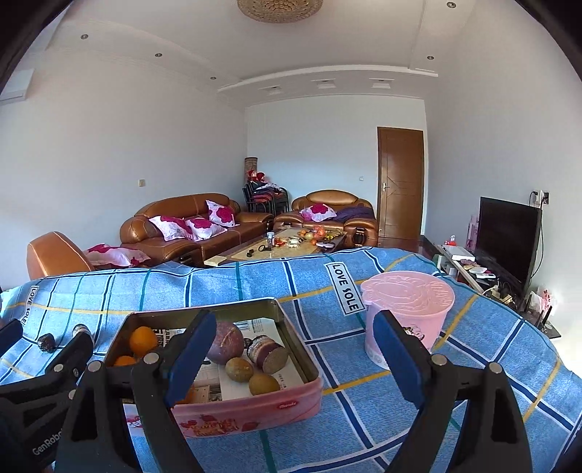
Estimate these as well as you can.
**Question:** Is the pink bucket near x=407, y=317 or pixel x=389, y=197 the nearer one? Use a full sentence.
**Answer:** Of the pink bucket near x=407, y=317 and pixel x=389, y=197, nearest the camera position is the pink bucket near x=407, y=317.

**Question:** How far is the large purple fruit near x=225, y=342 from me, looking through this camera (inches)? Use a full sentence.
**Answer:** From where the picture was taken, the large purple fruit near x=225, y=342 is about 7.8 in away.

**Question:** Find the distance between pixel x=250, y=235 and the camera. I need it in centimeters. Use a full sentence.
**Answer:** Pixel x=250, y=235 sits 286.1 cm from the camera.

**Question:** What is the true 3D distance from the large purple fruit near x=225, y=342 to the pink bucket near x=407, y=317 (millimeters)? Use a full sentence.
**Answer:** Going straight from the large purple fruit near x=225, y=342 to the pink bucket near x=407, y=317 covers 172 mm.

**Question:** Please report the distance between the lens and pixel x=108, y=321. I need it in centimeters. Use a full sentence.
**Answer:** In this image, the depth of pixel x=108, y=321 is roughly 23.7 cm.

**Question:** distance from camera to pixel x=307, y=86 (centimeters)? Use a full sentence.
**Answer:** Pixel x=307, y=86 has a depth from the camera of 317.6 cm.

